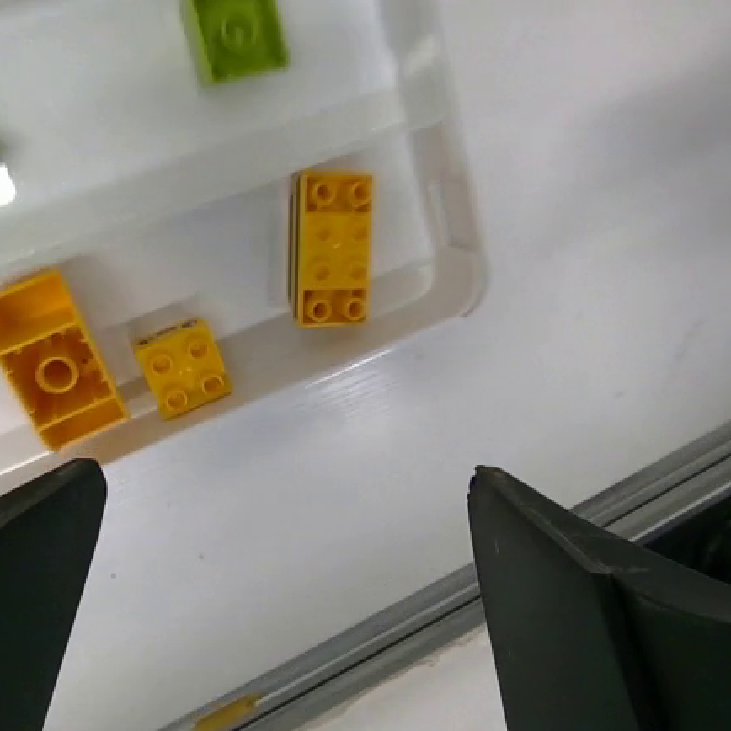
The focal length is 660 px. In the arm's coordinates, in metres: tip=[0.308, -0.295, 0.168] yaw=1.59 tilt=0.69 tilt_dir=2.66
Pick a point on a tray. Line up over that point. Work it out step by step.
Tray: pixel (142, 179)
Spot straight below the gripper: (172, 357)
Error right in the picture ≈ -0.005 m
Error up in the picture ≈ 0.069 m
Picture right, in the arm's axes = (cos(yaw), sin(yaw)) = (cos(1.59), sin(1.59)) = (-0.019, 1.000)
Picture up, in the arm's axes = (-sin(yaw), cos(yaw)) = (-1.000, -0.019)
Move = error right × picture right + error up × picture up = -0.005 × (-0.019, 1.000) + 0.069 × (-1.000, -0.019) = (-0.069, -0.006) m
New position = tip + move = (0.308, -0.295) + (-0.069, -0.006) = (0.239, -0.301) m
Length of the move = √((-0.069)² + (-0.006)²) = 0.069 m
Lined up already (within 0.02 m)? 0.069 ≥ 0.02, so no
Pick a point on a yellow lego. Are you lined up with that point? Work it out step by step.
Yellow lego: pixel (41, 342)
Spot straight below the gripper: (172, 357)
Error right in the picture ≈ -0.049 m
Error up in the picture ≈ 0.013 m
Picture right, in the arm's axes = (cos(yaw), sin(yaw)) = (cos(1.59), sin(1.59)) = (-0.019, 1.000)
Picture up, in the arm's axes = (-sin(yaw), cos(yaw)) = (-1.000, -0.019)
Move = error right × picture right + error up × picture up = -0.049 × (-0.019, 1.000) + 0.013 × (-1.000, -0.019) = (-0.012, -0.049) m
New position = tip + move = (0.308, -0.295) + (-0.012, -0.049) = (0.296, -0.344) m
Length of the move = √((-0.012)² + (-0.049)²) = 0.050 m
Lined up (within 0.02 m)? 0.050 ≥ 0.02, so no
